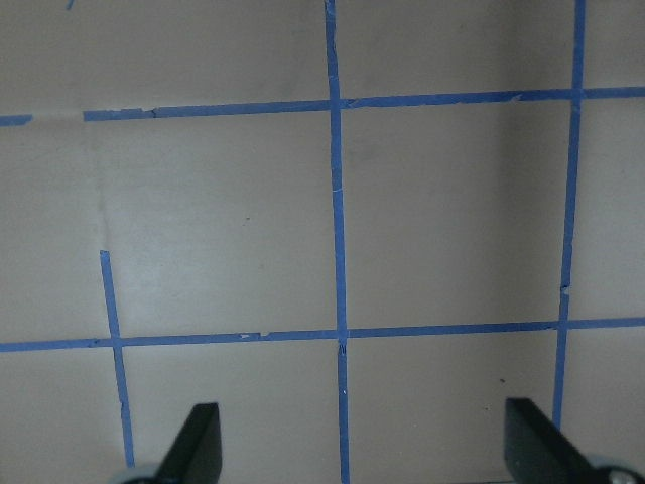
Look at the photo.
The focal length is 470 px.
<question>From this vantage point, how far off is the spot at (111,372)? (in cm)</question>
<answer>51.2</answer>
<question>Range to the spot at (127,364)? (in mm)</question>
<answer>510</answer>
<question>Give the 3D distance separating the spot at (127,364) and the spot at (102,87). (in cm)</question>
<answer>29.1</answer>
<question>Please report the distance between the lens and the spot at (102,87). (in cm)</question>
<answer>45.5</answer>
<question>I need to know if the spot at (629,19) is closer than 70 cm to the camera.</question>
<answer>yes</answer>
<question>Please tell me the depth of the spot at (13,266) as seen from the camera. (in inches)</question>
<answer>19.3</answer>
